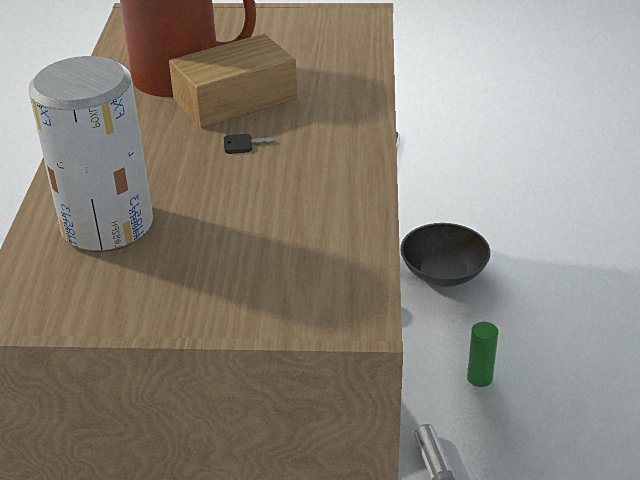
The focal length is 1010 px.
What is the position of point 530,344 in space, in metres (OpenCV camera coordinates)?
(0.222, 0.110, 1.060)

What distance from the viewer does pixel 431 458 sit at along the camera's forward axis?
3.020ft

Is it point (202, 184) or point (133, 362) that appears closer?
point (133, 362)

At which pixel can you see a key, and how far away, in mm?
(243, 143), 802 mm

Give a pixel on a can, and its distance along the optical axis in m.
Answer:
(92, 151), 0.648 m

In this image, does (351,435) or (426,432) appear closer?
(351,435)

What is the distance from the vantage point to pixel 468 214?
1.240m

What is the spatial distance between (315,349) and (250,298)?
65 millimetres

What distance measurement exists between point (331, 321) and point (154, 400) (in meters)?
0.127

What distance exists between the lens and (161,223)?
28.66 inches

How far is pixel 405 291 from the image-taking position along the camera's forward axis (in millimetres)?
1130

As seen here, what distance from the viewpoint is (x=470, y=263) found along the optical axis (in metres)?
1.155

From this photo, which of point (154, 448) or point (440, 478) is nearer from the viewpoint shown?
point (154, 448)

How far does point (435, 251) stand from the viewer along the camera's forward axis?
117.5cm

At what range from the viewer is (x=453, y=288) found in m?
1.133

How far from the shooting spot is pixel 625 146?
4.435 ft

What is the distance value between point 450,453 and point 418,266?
26.9 centimetres

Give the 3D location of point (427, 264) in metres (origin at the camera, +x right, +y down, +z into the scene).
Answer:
(0.124, 0.028, 1.160)

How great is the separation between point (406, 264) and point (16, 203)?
513 millimetres
